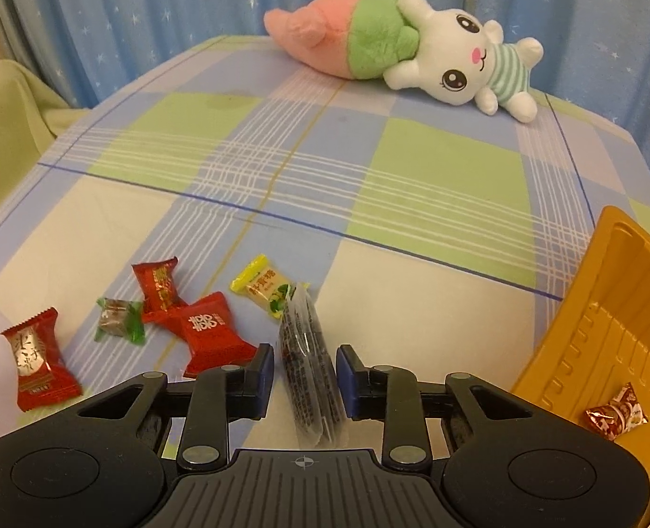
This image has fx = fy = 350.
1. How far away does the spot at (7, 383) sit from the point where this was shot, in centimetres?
17.6cm.
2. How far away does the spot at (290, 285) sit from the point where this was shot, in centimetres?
22.1cm.
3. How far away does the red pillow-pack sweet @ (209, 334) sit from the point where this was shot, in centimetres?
18.0cm.
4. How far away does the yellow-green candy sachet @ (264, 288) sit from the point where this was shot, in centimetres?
21.7cm.
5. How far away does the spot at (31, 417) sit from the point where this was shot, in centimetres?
16.5cm.
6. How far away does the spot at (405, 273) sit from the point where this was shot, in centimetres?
23.6cm.
